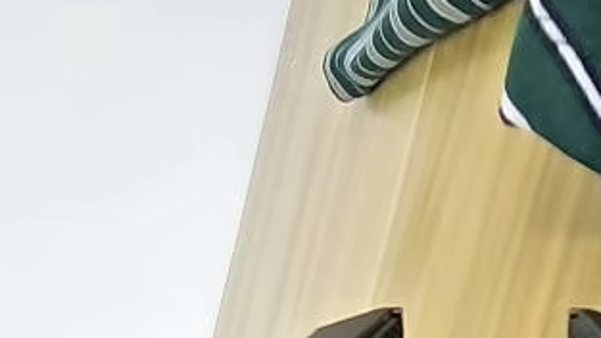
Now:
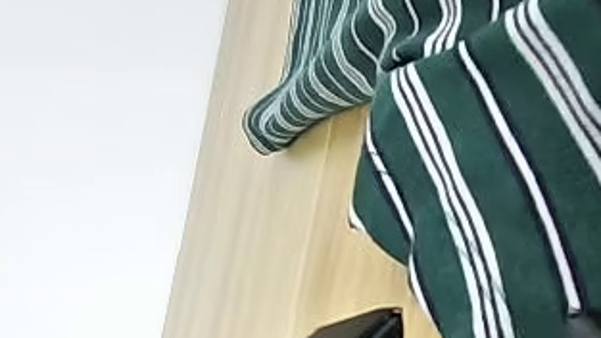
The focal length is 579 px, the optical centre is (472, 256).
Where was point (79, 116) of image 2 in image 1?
[127, 57]
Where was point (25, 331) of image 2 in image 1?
[66, 279]
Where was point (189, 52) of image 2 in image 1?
out of view
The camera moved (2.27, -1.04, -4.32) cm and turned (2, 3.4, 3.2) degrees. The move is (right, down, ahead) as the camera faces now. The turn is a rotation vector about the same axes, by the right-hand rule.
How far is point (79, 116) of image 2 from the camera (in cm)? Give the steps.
Match in image 1: (127, 57)
Lens distortion: small
Corrected for the turn = (127, 57) rotated by (-2, -3.4, -3.2) degrees = (72, 93)
Disparity in y = 93 − 116 = -23 px
Pixels from centre = 93 − 256 = -163 px
Depth = (focal length × move down − pixels from centre × move ahead) ÷ disparity = (579 × (-1.04) − (-163) × (-4.32)) ÷ (-23) = (-602.16 − 704.16) ÷ (-23) = -1306.32 ÷ (-23) = 56.8 cm
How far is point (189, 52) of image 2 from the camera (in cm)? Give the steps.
Match in image 1: out of view, so can't triangulate
Estimated depth ≈ 61.8 cm
